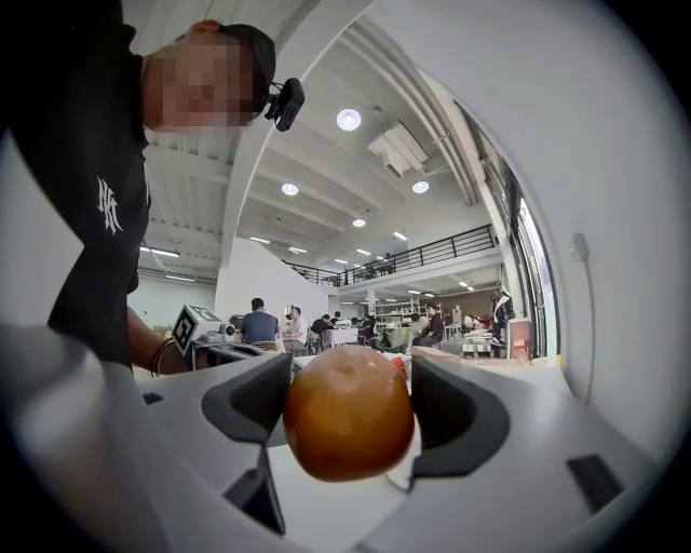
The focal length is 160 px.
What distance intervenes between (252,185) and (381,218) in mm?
5113

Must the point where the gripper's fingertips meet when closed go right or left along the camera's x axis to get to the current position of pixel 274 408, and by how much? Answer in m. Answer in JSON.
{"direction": "left", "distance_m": 0.028}

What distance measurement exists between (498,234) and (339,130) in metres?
4.89

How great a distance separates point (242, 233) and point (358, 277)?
5551 mm

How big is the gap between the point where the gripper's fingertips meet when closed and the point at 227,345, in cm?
24.5

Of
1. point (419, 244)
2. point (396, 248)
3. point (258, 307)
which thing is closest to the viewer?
point (258, 307)

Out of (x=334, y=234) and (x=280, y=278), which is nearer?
(x=280, y=278)

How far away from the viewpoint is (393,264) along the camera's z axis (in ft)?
21.76

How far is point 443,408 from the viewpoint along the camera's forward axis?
49 millimetres

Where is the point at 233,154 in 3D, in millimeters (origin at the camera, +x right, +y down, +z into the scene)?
(-1188, -1254, 1252)

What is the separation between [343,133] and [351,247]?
14.790 ft

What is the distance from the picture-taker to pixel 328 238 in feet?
26.34

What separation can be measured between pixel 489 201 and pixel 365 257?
17.450 ft

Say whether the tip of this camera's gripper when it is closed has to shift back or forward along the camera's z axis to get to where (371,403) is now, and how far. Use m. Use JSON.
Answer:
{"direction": "back", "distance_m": 0.050}

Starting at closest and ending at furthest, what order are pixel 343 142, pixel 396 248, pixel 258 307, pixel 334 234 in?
pixel 258 307 < pixel 343 142 < pixel 396 248 < pixel 334 234

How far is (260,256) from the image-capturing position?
15.568 ft

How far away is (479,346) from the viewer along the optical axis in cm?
267.8

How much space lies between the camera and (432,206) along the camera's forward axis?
5.48 meters

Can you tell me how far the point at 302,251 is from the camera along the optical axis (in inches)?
301.19

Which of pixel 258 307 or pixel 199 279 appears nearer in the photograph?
pixel 258 307

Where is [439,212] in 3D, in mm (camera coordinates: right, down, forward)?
(3381, -2336, 5319)

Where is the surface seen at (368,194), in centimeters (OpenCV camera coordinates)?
(78.0, -306.3, 578.2)

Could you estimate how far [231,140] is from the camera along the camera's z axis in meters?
1.10

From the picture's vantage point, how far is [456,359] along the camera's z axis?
0.79 m

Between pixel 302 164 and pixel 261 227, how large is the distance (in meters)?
3.46

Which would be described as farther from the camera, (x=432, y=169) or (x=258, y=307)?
(x=432, y=169)

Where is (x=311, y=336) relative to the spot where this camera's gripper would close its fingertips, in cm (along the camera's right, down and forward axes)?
(-98.1, 158.9, 407.0)
